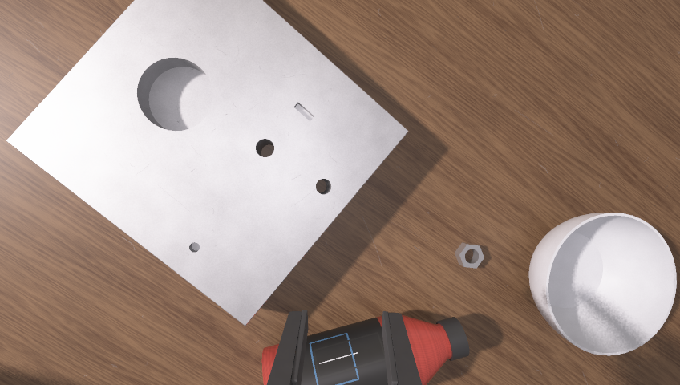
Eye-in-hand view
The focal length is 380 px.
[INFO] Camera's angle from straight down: 7 deg
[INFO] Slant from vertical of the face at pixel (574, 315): 39 deg
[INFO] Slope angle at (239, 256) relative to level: 0 deg
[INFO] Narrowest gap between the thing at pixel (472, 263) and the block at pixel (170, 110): 104 mm
